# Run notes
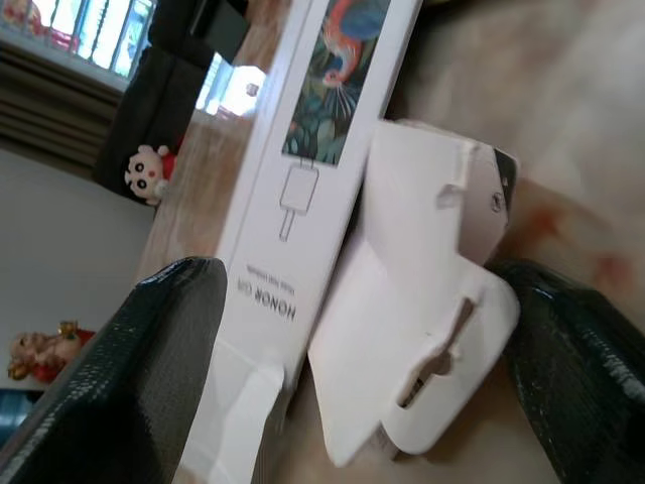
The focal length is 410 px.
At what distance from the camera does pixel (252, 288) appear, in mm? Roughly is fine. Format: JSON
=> {"answer_mm": 186}
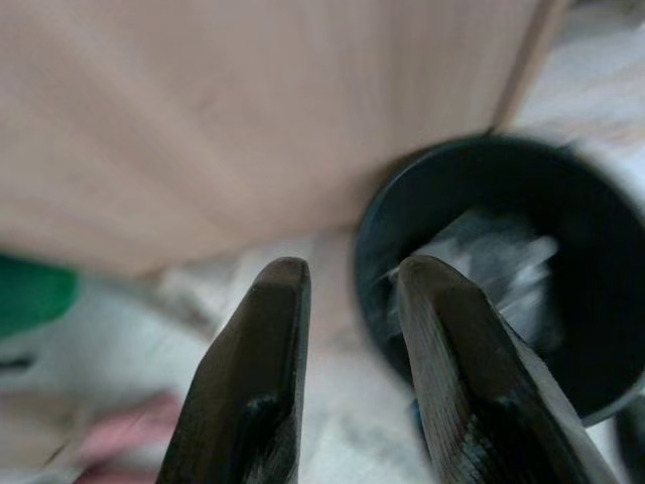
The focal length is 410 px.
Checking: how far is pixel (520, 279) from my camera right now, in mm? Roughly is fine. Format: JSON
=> {"answer_mm": 476}
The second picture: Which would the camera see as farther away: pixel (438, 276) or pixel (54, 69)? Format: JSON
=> {"answer": "pixel (54, 69)"}
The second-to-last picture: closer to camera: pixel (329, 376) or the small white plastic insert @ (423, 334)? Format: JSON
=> {"answer": "small white plastic insert @ (423, 334)"}
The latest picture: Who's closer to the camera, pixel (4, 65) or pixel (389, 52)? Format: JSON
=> {"answer": "pixel (4, 65)"}
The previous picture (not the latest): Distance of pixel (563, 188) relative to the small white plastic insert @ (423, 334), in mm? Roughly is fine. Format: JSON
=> {"answer_mm": 53}
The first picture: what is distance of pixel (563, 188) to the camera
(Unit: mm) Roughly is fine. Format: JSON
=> {"answer_mm": 103}
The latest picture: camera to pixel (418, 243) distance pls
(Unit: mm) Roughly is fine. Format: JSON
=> {"answer_mm": 560}
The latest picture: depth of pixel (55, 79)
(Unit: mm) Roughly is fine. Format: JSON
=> {"answer_mm": 248}
